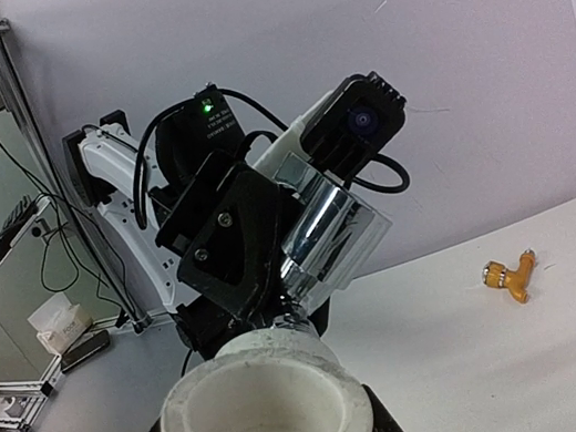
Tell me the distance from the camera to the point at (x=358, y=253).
4.8 inches.
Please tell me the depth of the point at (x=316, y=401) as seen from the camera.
3.3 inches.
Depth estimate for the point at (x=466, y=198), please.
26.4 inches.
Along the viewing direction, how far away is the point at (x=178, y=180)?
11.1 inches.
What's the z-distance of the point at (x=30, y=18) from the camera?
21.5 inches.
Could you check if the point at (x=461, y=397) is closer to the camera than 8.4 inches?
No.
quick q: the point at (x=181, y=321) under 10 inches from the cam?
No.
